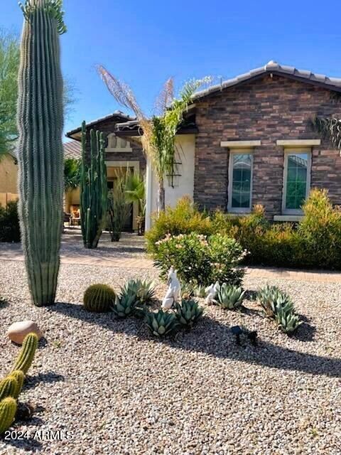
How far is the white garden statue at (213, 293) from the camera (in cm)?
537.7
